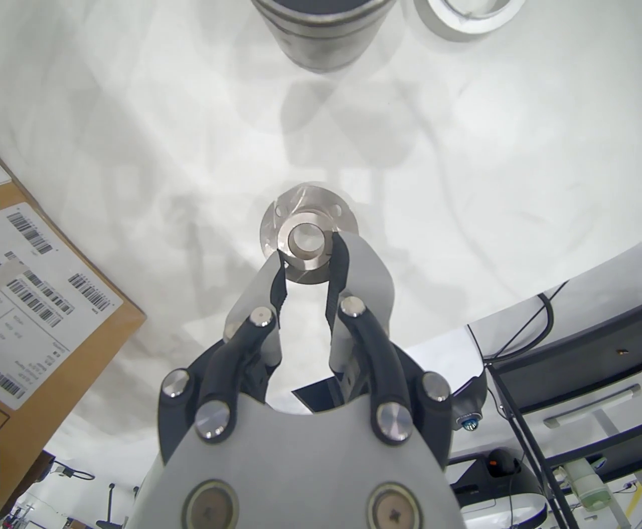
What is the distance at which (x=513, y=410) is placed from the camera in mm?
848

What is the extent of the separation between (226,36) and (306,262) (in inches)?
4.78

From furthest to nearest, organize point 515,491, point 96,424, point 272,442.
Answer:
point 515,491, point 96,424, point 272,442

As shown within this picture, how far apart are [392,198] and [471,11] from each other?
0.09 m

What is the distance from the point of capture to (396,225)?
15.3 cm

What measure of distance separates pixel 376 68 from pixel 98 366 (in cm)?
25.7

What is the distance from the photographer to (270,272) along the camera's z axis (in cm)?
11.1

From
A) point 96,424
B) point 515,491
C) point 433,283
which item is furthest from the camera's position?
point 515,491

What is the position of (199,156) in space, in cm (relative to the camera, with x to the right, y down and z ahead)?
(-6.7, -6.0, 14.3)

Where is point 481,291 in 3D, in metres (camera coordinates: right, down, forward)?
(0.128, 0.027, 0.172)

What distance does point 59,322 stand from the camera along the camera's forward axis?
15.1 centimetres

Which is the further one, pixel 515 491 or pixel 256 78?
pixel 515 491

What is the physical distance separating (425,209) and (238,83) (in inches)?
5.03

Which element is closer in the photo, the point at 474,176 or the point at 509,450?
the point at 474,176

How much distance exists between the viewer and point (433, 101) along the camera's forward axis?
118mm

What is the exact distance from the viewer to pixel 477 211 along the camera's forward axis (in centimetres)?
14.3

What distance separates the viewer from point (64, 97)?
0.427ft

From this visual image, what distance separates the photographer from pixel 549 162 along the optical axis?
0.411 feet

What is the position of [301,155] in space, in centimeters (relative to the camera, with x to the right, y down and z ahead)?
(-0.6, -5.8, 13.7)

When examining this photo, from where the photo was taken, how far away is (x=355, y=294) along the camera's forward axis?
95 mm

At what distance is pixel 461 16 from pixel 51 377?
0.29 meters

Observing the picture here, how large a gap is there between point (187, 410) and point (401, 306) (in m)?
0.16

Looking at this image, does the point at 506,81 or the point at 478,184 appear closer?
the point at 506,81
